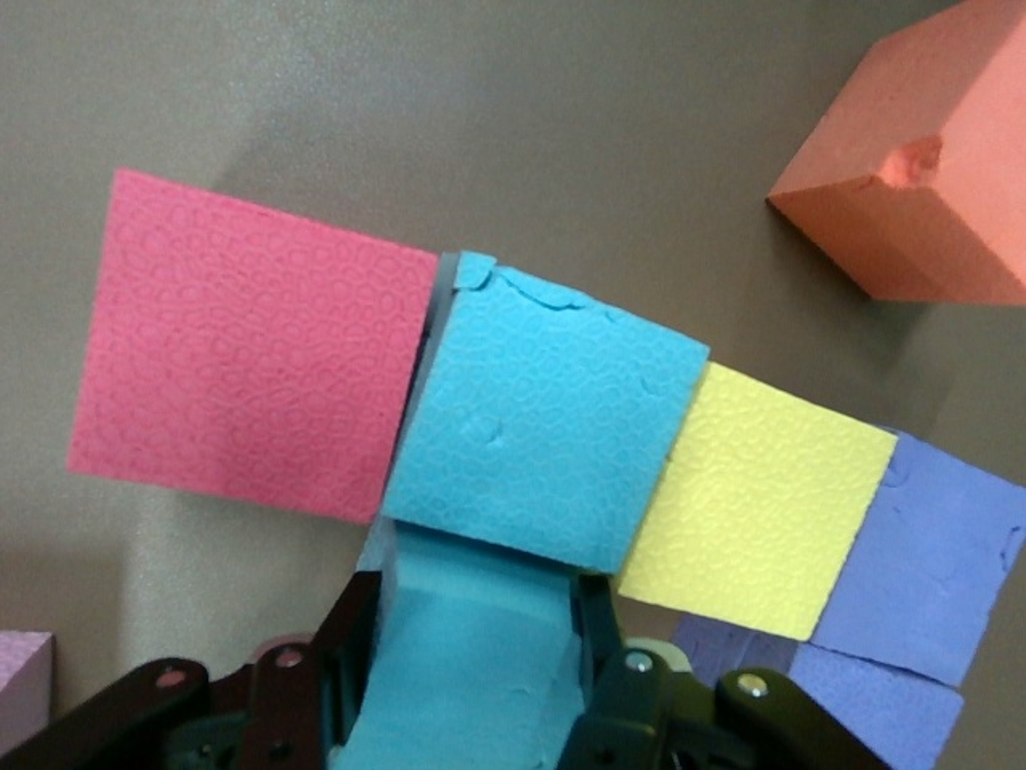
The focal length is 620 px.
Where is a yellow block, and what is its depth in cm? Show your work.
Position in the image: (754, 504)
Opposite edges: (712, 616), (802, 400)
Apparent size = sqrt((802 - 712)^2 + (616 - 400)^2) = 234 px
True size: about 5.7 cm
Depth = focal length * true size / apparent size = 620 * 5.7 / 234 = 15.1 cm
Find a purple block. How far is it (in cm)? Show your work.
Position in the image: (940, 563)
Opposite edges: (885, 663), (972, 466)
Apparent size = sqrt((972 - 885)^2 + (663 - 466)^2) = 215 px
True size: about 6.0 cm
Depth = focal length * true size / apparent size = 620 * 6.0 / 215 = 17.3 cm
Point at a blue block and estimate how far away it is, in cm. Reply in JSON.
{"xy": [537, 433], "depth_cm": 13.6}
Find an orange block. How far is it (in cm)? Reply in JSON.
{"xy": [924, 170], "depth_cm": 15.2}
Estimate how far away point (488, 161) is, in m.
0.182
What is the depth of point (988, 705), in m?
0.271
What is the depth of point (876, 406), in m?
0.230
